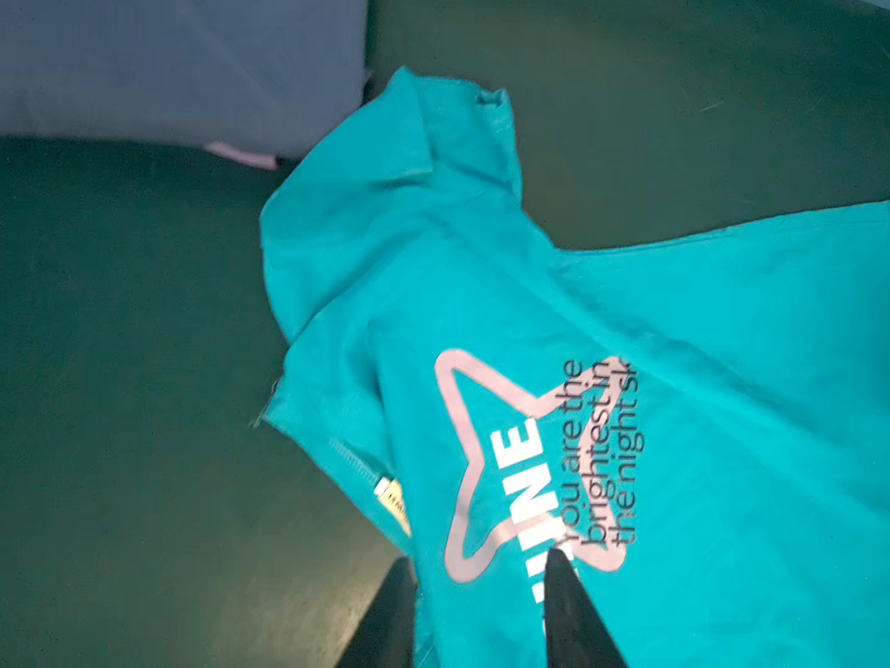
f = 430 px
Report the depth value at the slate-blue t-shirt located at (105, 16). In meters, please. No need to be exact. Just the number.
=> 0.23
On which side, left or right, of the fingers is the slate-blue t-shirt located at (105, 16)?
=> left
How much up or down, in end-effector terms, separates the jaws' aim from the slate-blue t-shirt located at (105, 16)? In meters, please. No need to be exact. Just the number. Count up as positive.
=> 0.11
